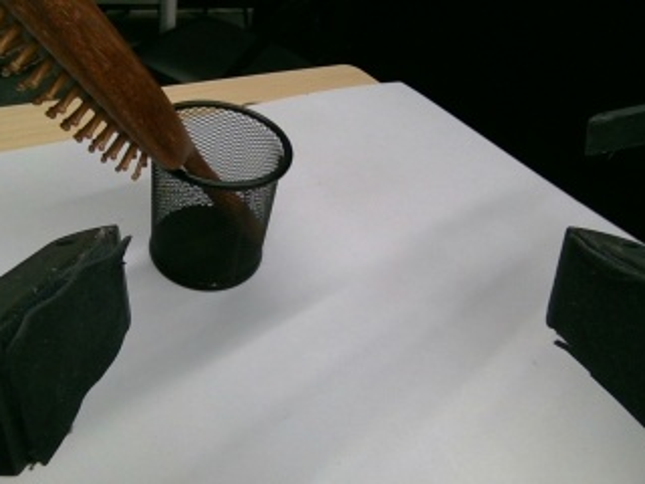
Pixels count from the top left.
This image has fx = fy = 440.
In this photo, of the point at (x=341, y=341) and the point at (x=184, y=55), the more distant one is the point at (x=184, y=55).
The real-world distance between the point at (x=637, y=295) and the point at (x=55, y=382) is approximately 0.094 m.
Of the point at (x=55, y=382) and the point at (x=226, y=238), the camera is farther from the point at (x=226, y=238).
The point at (x=357, y=327) is at a depth of 0.318 m.
When the point at (x=472, y=392) and the point at (x=637, y=295) are compared by camera distance, the farther is the point at (x=472, y=392).
The estimated distance from the point at (x=184, y=55) to the point at (x=226, y=238) is 0.864 m.
The distance separating the point at (x=341, y=341) and the point at (x=357, y=327) is roughly 0.019 m.
